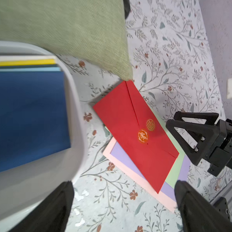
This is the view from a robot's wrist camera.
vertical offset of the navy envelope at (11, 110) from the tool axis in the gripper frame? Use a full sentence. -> Relative to where the jaws point in the wrist view, the navy envelope at (11, 110) is 3.2 cm up.
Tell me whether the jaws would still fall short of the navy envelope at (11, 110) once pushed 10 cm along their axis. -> No.
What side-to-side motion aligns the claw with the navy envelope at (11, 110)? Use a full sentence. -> The sideways correction needed to align the end effector with the navy envelope at (11, 110) is 11.8 cm left.
